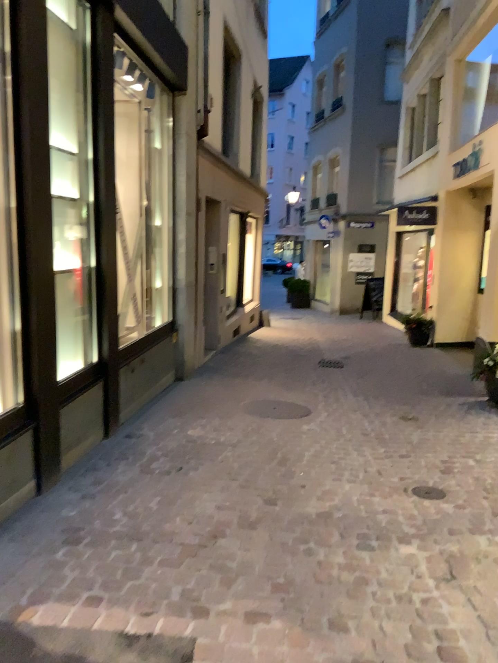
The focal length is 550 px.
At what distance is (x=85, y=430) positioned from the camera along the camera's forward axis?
153 inches

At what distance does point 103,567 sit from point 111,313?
6.76ft

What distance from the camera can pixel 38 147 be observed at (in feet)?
9.45

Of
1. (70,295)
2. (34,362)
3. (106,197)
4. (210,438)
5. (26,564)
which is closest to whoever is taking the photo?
(26,564)

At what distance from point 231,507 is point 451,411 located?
105 inches

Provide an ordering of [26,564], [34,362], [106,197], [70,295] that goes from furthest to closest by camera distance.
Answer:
1. [106,197]
2. [70,295]
3. [34,362]
4. [26,564]

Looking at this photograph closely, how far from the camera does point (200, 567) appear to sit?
241 cm

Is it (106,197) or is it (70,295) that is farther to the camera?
(106,197)

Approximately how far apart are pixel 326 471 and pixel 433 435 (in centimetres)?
117

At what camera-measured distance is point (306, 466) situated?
3.73 meters

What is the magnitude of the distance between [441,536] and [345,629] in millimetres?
993

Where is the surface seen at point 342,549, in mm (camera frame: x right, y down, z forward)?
(452, 1078, 2637)

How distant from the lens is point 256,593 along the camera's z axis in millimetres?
2234

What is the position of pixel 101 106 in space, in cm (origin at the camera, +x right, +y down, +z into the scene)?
(-103, -153, 385)

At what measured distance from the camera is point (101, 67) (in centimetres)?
386

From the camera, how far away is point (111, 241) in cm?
409

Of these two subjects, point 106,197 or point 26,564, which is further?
point 106,197

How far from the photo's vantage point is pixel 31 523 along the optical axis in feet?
8.96

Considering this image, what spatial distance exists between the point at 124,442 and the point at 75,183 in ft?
6.08

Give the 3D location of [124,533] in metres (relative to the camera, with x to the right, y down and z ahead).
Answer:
(-0.60, 1.02, 2.67)

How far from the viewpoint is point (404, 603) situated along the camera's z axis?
87.4 inches

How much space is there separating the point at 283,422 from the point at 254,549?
2.12 metres
